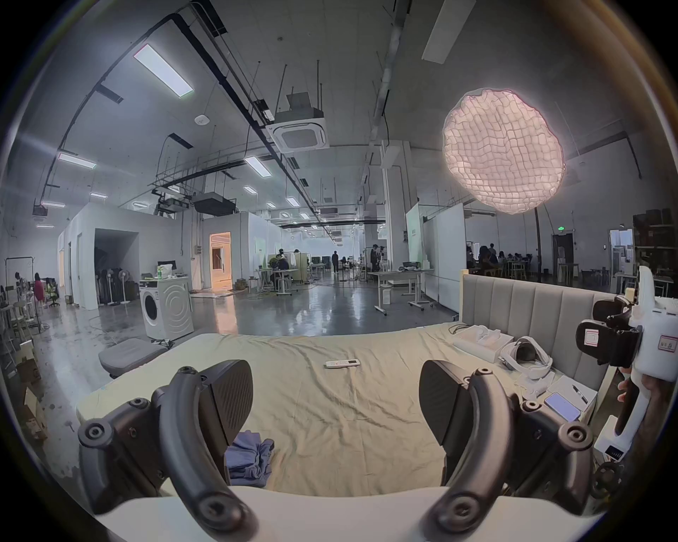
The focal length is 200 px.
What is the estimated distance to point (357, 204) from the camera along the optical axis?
7509 millimetres

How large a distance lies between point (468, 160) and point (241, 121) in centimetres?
575.1

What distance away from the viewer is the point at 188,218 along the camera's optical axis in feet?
19.69

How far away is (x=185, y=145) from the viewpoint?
167.74 inches

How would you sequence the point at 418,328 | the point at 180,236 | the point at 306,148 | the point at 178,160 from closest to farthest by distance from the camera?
the point at 418,328
the point at 306,148
the point at 178,160
the point at 180,236

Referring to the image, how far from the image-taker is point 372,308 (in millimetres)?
3904

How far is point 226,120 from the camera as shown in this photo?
384.7cm

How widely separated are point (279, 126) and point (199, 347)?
3346 mm

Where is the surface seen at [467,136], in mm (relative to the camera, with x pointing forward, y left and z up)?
(875, -779, 829)

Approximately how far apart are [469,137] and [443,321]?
2486 millimetres

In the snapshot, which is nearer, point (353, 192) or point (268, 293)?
point (268, 293)

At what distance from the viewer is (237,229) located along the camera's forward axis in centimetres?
680.5

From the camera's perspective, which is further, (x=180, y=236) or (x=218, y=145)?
(x=180, y=236)

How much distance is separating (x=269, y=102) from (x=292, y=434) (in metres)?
6.15

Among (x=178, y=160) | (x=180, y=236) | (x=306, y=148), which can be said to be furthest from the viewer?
(x=180, y=236)

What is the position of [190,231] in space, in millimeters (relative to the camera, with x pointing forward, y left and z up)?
(6030, 5546, 1498)

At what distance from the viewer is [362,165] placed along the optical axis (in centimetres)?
695.8

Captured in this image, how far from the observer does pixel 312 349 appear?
41.55 inches

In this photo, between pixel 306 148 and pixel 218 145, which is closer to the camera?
pixel 306 148

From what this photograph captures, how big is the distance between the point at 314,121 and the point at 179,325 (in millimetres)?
3685

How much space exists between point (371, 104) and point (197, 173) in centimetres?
514.5

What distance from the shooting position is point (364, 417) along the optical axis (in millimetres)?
507

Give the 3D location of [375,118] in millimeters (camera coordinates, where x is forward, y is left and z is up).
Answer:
(4126, -940, 3970)
